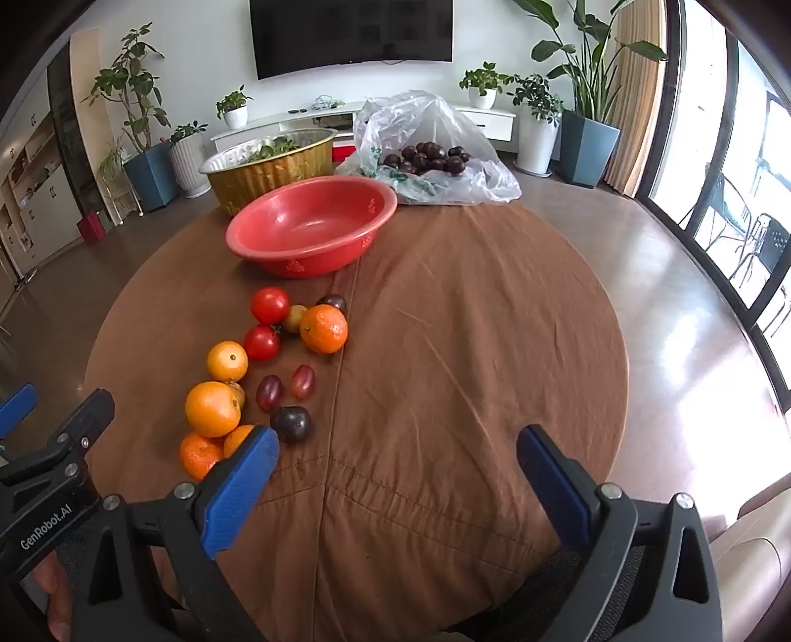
the big orange at 322,326 breadth	37 mm
deeper object, the brown cloth at 405,520 vs the big orange at 322,326	the big orange
lens-to-red plastic bowl at 309,228 distance	368 mm
